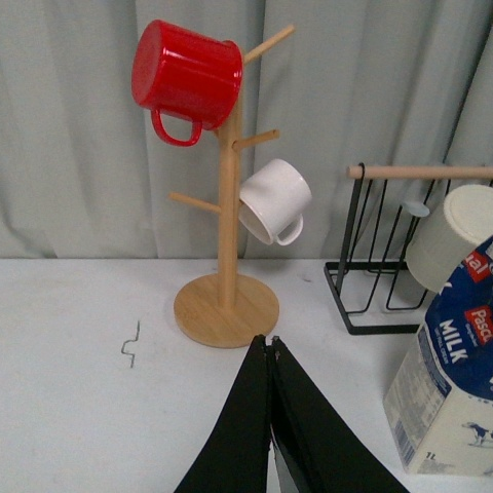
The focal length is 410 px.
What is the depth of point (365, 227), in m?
0.536
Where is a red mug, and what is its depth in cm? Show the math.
Location: (186, 77)
Opposite edges: (166, 141), (199, 34)
Size in the image = √((199 - 166)² + (141 - 34)²) = 112 px
True size ≈ 8.4 cm
Depth = focal length · true size / size in the image = 410 · 8.4 / 112 = 30.8 cm
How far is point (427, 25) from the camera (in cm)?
40.6
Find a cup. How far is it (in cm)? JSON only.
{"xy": [473, 211], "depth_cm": 38.4}
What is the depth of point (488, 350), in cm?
25.3
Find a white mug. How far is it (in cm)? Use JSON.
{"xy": [275, 195], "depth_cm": 42.0}
